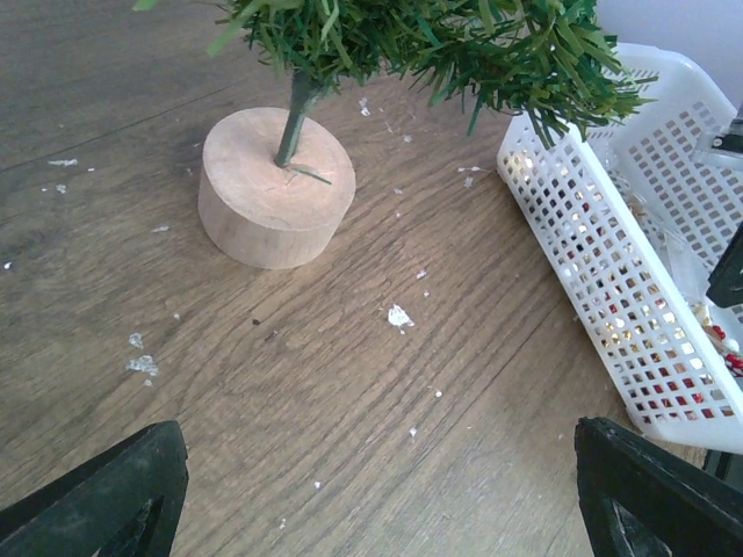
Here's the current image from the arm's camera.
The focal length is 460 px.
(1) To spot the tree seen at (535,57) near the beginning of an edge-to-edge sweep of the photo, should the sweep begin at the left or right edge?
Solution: right
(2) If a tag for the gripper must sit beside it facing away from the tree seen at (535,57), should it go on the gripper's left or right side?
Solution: left
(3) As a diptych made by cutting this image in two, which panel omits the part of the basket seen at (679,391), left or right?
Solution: left
